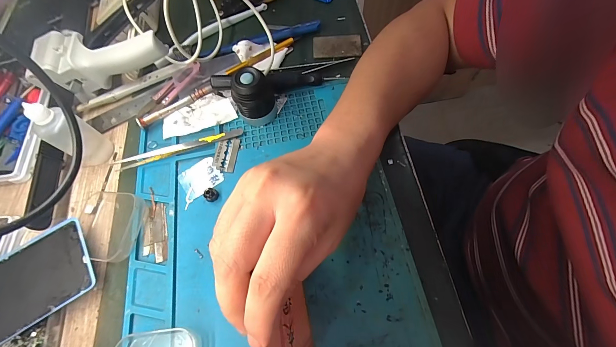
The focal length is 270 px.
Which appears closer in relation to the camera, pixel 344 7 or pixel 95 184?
pixel 95 184

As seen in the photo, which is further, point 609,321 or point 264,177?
point 609,321

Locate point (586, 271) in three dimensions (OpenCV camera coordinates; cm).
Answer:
(25.9, 9.1, 25.5)

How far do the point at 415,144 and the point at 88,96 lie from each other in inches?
20.72

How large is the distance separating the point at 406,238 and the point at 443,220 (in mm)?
268

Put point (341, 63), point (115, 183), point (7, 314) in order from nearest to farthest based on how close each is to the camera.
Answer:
point (7, 314), point (115, 183), point (341, 63)

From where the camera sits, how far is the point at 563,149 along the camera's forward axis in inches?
10.70

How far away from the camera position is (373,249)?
24.4cm

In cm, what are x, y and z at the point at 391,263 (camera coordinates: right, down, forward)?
(7.2, 7.8, 23.8)

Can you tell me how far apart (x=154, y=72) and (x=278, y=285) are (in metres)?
0.322

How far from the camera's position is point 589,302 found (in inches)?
10.06

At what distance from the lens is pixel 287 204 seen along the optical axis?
142mm

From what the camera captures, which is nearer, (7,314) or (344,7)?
(7,314)

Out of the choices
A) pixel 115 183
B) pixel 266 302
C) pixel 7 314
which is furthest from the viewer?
pixel 115 183

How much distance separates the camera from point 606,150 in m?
0.222

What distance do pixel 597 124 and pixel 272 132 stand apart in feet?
0.944

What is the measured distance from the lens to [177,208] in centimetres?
26.8

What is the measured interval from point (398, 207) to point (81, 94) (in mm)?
374

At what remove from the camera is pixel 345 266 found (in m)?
0.239

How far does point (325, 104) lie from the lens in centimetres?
31.2

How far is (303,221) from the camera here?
0.455 ft

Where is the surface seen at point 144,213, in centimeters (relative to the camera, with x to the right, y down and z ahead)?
(-16.0, 3.9, 26.8)

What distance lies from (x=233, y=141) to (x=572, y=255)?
36.3 cm
